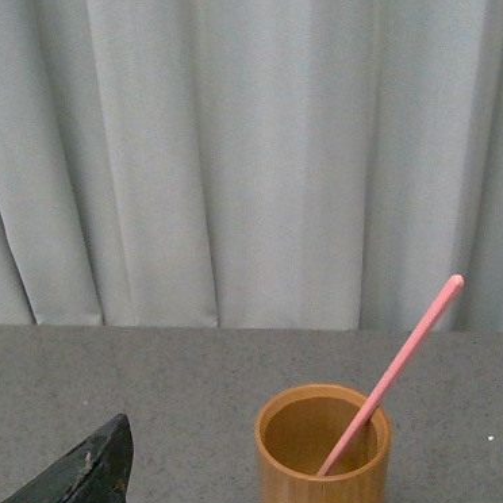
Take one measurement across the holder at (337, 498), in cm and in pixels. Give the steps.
Real size: about 7.3 cm
Endpoints: (260, 498), (383, 498)
Size in the image = 383 - 260 = 123 px
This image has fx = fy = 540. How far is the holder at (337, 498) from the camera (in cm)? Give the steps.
Distance = focal length * real size / size in the image = 540 * 7.3 / 123 = 32.0 cm
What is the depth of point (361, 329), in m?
0.70
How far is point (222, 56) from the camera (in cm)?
51.9
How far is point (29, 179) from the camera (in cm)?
54.5
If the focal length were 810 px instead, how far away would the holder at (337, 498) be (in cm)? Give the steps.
Distance = focal length * real size / size in the image = 810 * 7.3 / 123 = 48.1 cm
